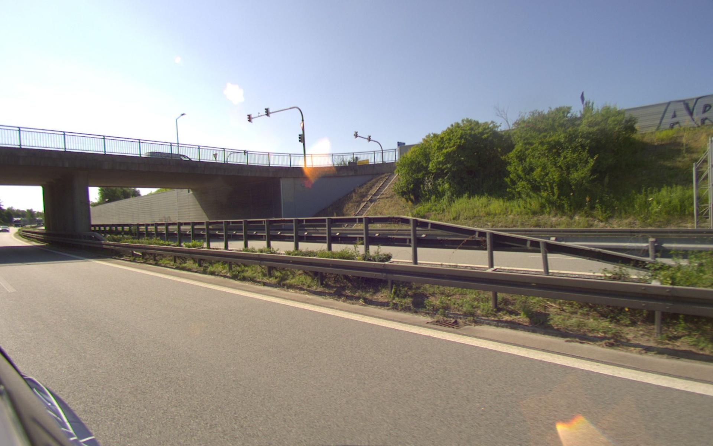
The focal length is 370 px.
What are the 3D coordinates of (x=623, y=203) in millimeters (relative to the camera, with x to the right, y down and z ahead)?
(13511, -868, 18365)

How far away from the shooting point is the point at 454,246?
7.76 m

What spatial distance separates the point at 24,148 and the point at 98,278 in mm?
17032

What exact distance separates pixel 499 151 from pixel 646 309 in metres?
21.8

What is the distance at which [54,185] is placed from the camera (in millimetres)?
33238

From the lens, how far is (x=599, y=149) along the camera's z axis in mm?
20080

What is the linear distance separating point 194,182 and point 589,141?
3211cm

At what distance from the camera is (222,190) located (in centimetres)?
4292

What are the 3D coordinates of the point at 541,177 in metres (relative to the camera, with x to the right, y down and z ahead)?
(10.53, -2.36, 20.42)

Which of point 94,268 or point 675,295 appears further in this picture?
point 94,268

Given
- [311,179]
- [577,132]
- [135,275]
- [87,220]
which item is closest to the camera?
[135,275]

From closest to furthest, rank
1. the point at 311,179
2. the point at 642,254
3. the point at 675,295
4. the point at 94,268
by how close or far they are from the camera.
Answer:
1. the point at 675,295
2. the point at 642,254
3. the point at 94,268
4. the point at 311,179

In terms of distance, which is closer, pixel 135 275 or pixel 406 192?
pixel 135 275

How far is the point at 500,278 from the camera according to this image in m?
5.37

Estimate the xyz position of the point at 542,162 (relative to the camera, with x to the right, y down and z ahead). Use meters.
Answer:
(10.71, -3.23, 20.69)

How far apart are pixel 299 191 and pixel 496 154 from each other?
1796cm

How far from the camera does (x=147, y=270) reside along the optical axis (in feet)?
42.6

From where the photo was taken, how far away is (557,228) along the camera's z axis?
19.3 m

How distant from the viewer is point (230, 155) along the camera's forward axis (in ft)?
103

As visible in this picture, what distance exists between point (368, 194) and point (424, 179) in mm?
6646

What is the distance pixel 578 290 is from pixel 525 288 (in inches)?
25.3

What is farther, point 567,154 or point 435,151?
point 435,151

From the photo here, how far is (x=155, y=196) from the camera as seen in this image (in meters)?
61.1
